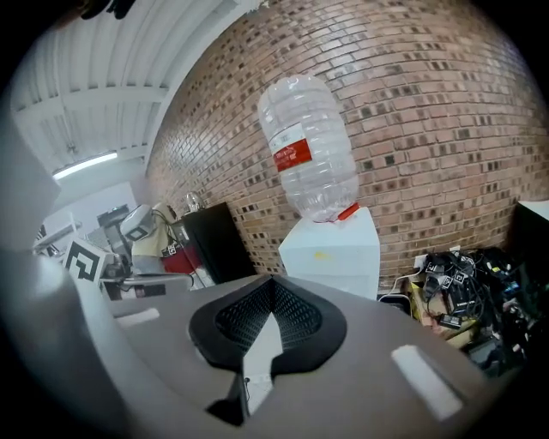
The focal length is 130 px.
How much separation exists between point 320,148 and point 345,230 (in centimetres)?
22.7

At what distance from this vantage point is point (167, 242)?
3.872ft

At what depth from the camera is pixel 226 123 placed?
30.38 inches

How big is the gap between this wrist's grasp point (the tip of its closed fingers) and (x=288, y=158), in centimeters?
30.0

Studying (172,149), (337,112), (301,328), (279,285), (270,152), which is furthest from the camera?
(172,149)

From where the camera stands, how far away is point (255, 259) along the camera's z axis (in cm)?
119.8

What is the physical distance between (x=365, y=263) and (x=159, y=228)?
1711 mm

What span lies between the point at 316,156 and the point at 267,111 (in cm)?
19.3

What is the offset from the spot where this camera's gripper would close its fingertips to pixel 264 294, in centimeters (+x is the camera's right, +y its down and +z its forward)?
(-0.1, 0.7, -1.3)

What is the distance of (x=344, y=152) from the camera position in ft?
0.96

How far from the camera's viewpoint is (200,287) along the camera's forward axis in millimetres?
1110

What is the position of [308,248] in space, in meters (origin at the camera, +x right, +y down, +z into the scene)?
(0.095, 0.086, 0.356)

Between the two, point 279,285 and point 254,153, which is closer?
point 279,285

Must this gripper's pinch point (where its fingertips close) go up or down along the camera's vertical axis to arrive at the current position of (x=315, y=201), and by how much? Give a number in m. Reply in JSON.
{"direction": "up", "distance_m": 0.100}

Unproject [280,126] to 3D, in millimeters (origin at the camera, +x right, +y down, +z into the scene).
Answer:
(16, -234, 290)

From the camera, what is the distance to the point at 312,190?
0.33 meters

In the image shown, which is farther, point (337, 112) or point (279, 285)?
point (337, 112)

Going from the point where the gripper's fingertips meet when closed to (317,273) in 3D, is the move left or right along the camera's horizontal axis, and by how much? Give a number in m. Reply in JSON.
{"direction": "right", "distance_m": 0.140}

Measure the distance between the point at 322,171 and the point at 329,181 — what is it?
30 mm

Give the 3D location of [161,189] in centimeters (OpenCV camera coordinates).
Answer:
(-203.7, -50.8, 187.4)

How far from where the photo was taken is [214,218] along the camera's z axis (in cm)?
92.5

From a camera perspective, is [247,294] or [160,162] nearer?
[247,294]

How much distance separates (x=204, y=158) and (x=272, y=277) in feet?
4.07

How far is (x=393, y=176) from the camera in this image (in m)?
0.47

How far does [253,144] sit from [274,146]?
50.0cm

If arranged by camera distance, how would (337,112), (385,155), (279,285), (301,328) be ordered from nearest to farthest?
(301,328) → (279,285) → (337,112) → (385,155)

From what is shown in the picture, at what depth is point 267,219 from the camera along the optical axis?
927 millimetres
